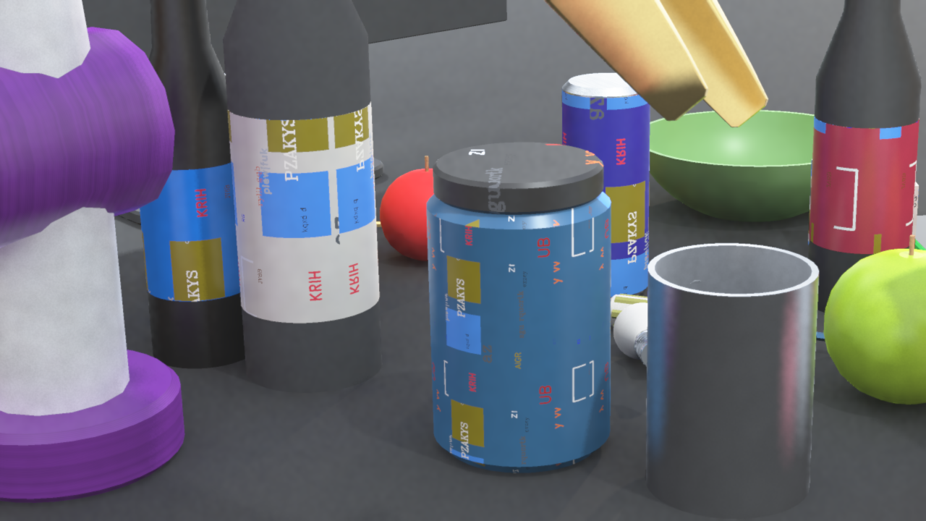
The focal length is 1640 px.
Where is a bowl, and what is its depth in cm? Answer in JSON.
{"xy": [736, 147], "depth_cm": 125.8}
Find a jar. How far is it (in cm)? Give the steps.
Location: (520, 305)
Edges: (518, 142), (518, 472)
Size in pixels = 472 - 142 = 330 px
Actual size ≈ 15.9 cm
Depth = focal length × actual size / size in pixels = 1640 × 15.9 / 330 = 79.0 cm
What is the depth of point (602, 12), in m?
0.48
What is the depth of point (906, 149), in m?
0.94
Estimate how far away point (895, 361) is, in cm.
81.1
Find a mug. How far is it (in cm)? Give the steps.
Location: (730, 378)
Edges: (646, 380), (813, 381)
Size in pixels = √((813 - 646)² + (381 - 380)²) = 167 px
Actual size ≈ 7.4 cm
Depth = focal length × actual size / size in pixels = 1640 × 7.4 / 167 = 72.7 cm
